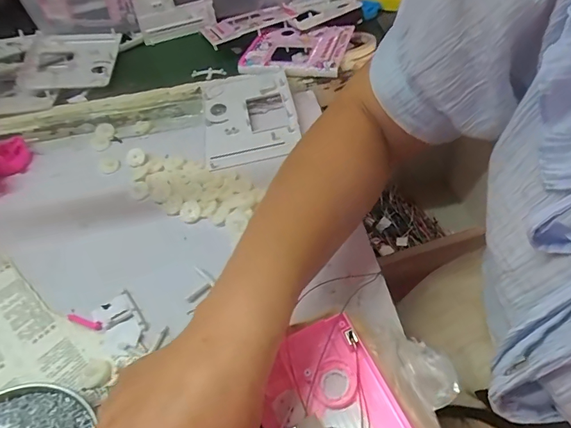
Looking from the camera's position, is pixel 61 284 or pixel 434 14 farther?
pixel 61 284

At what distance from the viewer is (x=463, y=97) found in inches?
10.48

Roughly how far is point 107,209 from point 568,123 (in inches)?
16.99

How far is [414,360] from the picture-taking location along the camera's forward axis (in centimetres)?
29.3

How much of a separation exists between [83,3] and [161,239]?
18.82 inches

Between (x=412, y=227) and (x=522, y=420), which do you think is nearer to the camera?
(x=522, y=420)

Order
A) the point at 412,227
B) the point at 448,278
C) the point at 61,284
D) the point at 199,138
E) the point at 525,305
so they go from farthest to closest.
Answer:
the point at 412,227 > the point at 199,138 > the point at 448,278 > the point at 61,284 > the point at 525,305

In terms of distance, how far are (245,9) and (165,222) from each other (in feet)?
1.452

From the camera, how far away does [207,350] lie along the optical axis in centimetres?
22.1

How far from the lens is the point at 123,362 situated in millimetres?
352

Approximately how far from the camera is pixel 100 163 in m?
0.520

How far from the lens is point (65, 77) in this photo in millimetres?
611

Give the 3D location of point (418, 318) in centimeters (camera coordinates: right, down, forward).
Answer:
(14.2, 11.1, 43.5)

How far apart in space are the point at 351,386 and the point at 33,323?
29.0cm

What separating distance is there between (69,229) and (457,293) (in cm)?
40.8

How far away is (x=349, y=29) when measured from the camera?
601 millimetres

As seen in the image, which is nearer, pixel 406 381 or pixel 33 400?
pixel 406 381

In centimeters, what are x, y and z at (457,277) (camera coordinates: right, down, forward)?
(18.7, 6.8, 43.9)

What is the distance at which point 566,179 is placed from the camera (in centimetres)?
21.8

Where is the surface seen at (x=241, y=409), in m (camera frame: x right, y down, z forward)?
(-0.022, 0.098, 0.213)

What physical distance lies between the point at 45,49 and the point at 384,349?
666mm

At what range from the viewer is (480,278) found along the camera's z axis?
0.417 metres

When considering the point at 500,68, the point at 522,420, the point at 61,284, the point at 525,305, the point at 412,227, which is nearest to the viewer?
the point at 500,68
